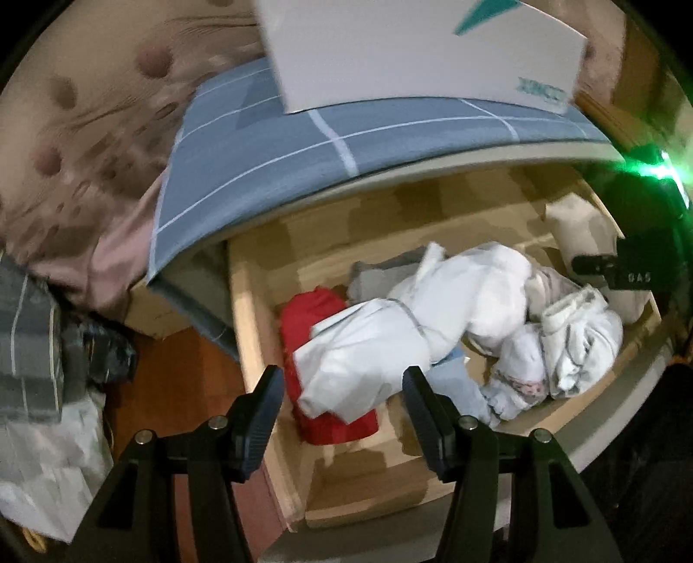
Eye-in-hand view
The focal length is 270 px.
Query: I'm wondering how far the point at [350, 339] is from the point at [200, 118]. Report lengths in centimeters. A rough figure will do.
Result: I'd say 25 cm.
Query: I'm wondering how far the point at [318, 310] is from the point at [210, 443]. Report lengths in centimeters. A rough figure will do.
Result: I'd say 14 cm.
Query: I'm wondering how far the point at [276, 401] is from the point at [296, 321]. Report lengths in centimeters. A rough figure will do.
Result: I'd say 10 cm.
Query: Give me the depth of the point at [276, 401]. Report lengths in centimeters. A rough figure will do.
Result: Estimated at 10 cm.
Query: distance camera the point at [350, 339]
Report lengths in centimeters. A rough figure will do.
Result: The depth is 15 cm.
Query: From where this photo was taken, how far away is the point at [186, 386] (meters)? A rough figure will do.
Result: That's 0.55 m.
